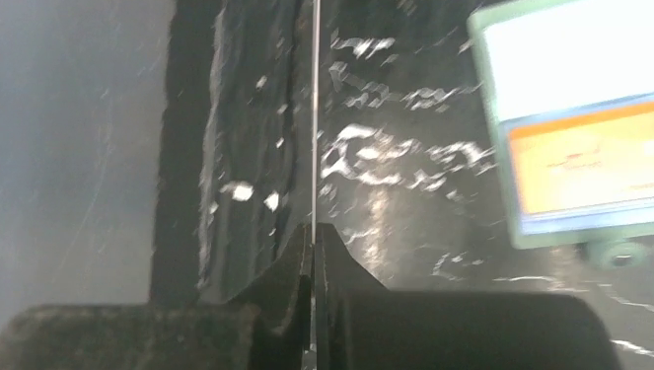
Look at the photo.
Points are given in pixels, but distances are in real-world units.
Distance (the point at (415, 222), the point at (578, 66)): 141 mm
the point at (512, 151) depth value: 271 mm
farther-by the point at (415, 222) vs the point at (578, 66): 46 mm
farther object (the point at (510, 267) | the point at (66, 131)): the point at (66, 131)
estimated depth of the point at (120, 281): 395 mm
